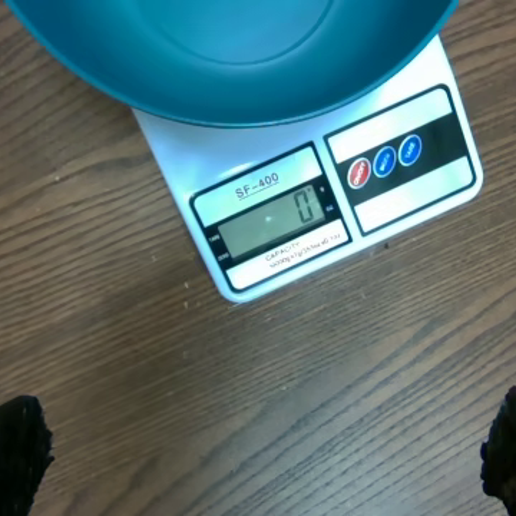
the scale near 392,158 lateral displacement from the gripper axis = 5.9 centimetres to the right.
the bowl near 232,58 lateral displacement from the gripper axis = 1.9 centimetres to the left.
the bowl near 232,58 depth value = 20.5 centimetres.
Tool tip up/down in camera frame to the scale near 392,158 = Up.
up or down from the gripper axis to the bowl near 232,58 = Up.
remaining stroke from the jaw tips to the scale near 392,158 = 16.3 centimetres.
